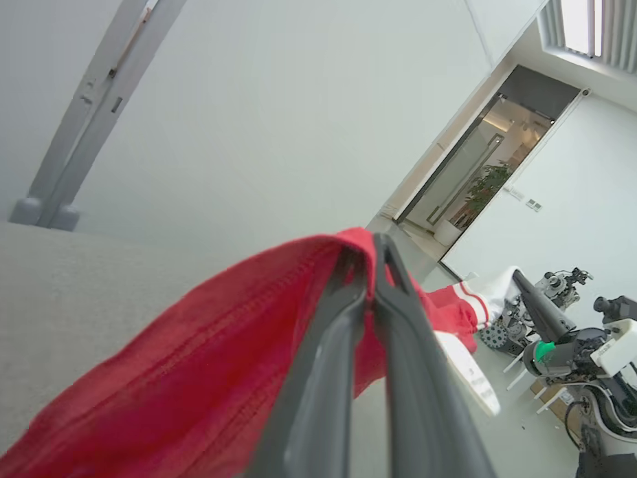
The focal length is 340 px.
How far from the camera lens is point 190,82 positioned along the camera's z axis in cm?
72.5

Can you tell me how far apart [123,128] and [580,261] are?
3702mm

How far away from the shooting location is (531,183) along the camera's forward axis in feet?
10.657

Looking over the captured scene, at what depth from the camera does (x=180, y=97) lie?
73.2 cm

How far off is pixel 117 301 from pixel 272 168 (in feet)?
2.032

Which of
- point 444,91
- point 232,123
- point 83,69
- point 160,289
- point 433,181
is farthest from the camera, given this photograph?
point 433,181

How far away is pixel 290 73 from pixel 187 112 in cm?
25.7

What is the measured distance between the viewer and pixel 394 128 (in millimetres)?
1114

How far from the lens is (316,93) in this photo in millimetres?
887

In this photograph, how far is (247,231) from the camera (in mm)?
1092

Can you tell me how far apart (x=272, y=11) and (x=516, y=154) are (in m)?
3.697

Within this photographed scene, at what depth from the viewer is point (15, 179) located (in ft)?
2.238

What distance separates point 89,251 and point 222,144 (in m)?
0.457

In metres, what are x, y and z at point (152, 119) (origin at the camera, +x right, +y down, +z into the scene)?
(-0.348, -0.253, 0.736)

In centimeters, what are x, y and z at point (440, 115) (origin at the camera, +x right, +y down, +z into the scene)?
(45.1, -46.0, 118.5)

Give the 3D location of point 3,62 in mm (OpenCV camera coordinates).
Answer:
(-509, -284, 561)

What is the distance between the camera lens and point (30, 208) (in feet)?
2.396

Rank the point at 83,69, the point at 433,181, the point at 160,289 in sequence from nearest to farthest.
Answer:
the point at 160,289 < the point at 83,69 < the point at 433,181

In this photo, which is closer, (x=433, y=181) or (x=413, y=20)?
(x=413, y=20)

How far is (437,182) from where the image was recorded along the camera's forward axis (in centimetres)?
412.1

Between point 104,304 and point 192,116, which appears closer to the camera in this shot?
point 104,304

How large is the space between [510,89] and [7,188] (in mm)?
4248

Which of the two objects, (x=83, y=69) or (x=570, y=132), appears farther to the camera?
(x=570, y=132)
